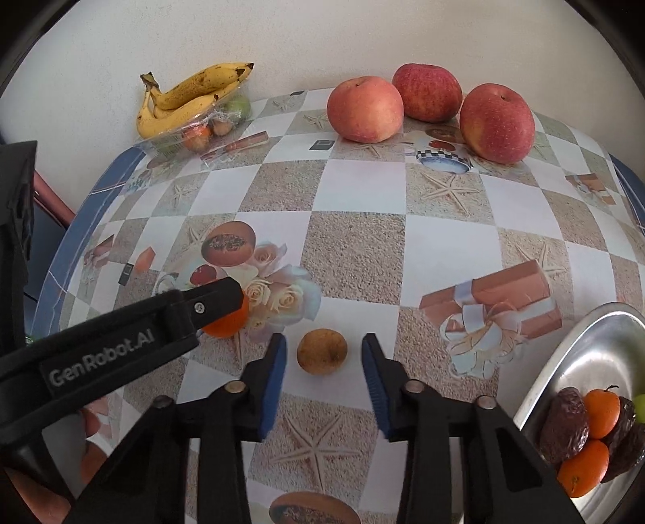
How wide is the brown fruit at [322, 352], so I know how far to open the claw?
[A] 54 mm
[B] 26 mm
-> B
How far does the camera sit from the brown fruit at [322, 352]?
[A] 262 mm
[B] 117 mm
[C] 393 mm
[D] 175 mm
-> B
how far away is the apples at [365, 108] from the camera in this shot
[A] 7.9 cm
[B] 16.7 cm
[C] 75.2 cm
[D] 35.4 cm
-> B
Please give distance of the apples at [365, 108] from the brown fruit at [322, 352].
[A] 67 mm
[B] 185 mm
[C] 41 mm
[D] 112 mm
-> B
